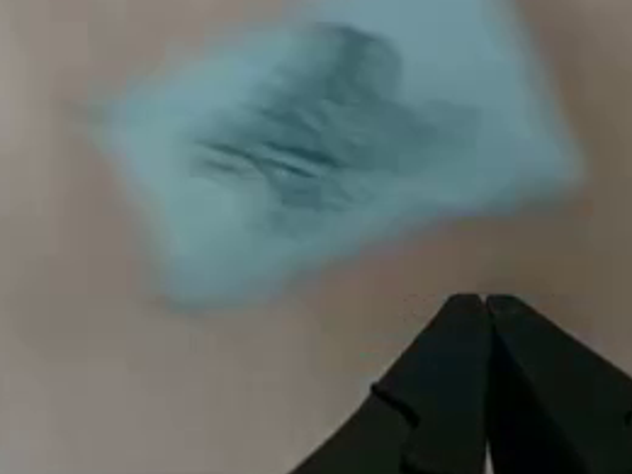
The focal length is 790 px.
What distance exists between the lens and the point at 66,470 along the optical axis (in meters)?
0.131

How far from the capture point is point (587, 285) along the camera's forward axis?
0.102m

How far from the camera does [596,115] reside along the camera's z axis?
9.7 centimetres

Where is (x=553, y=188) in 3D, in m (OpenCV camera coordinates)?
(0.031, -0.006, 0.101)

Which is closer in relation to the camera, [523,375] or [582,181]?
[523,375]

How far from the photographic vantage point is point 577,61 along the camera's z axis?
96mm

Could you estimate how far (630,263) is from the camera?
100 millimetres

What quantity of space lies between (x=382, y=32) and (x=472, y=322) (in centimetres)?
3.9

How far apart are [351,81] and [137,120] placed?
0.104 feet

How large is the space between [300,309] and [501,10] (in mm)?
50

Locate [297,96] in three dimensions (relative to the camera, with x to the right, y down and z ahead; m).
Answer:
(-0.002, -0.019, 0.106)

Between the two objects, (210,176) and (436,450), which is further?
(210,176)

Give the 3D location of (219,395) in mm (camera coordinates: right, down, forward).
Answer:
(-14, 23, 121)

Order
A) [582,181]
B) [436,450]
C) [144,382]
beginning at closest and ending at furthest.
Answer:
[436,450] < [582,181] < [144,382]

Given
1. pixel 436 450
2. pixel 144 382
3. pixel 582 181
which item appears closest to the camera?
pixel 436 450

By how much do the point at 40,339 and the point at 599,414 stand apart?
88mm

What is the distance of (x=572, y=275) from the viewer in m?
0.103

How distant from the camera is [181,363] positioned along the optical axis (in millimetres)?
121

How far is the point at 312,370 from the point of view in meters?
0.116

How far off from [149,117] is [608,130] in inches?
2.48

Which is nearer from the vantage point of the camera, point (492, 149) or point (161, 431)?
point (492, 149)

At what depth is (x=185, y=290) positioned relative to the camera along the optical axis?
11.8cm

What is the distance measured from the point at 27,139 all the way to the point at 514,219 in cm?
7.1
